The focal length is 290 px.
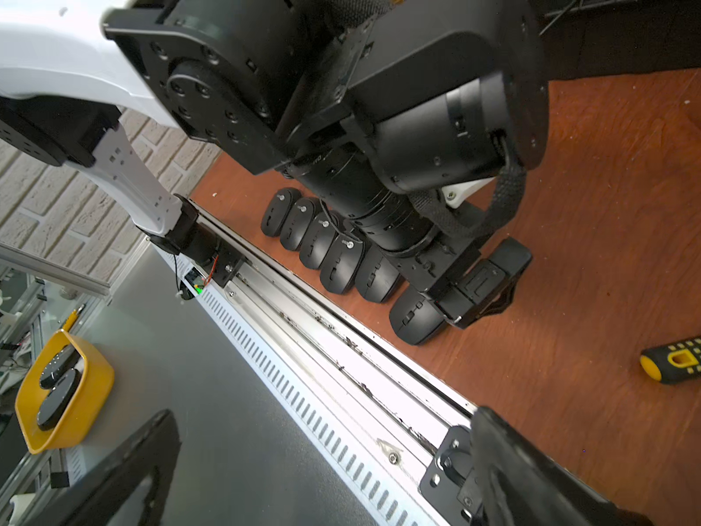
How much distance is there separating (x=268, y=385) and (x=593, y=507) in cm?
40.1

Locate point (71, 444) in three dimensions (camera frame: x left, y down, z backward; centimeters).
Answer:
(51.9, 31.5, -51.2)

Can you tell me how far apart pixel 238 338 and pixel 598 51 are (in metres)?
0.59

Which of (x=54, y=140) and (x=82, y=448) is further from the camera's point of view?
(x=82, y=448)

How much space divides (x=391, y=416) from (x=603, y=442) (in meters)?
0.18

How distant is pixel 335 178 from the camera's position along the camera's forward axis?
163 mm

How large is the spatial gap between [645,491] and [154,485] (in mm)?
335

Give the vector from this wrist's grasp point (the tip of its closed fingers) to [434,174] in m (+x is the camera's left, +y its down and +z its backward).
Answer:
(-0.042, -0.084, -0.031)

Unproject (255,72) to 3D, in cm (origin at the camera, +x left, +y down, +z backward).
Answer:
(3.9, -7.2, -11.7)

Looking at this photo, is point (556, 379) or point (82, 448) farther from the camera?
point (82, 448)

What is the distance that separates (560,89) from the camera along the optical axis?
402 mm

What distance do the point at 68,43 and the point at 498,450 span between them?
229 mm

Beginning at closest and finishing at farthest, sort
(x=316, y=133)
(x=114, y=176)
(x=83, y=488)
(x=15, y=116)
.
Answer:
(x=83, y=488) → (x=316, y=133) → (x=15, y=116) → (x=114, y=176)

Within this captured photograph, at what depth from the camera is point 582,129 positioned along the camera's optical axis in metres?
0.37

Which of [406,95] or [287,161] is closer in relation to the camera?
[406,95]

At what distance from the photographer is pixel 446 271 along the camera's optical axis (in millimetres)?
202

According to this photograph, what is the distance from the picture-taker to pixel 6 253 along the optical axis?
0.55 meters

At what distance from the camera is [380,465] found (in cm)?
31.6

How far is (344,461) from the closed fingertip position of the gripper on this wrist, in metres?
0.28

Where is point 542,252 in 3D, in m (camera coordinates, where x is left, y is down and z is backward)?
(-0.206, -0.011, -0.336)

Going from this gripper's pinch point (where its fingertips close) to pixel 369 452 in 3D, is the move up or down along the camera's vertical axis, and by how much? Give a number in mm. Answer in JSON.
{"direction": "down", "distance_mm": 142}

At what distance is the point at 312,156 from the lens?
0.493 feet

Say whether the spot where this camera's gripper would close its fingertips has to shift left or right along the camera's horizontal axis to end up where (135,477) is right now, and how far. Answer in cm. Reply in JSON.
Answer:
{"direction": "left", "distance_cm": 4.8}

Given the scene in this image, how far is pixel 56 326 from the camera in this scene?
2.541ft

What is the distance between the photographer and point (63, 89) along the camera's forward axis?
16.3 centimetres

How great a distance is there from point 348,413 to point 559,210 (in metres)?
0.32

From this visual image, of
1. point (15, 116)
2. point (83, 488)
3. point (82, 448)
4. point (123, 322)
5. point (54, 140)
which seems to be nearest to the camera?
point (83, 488)
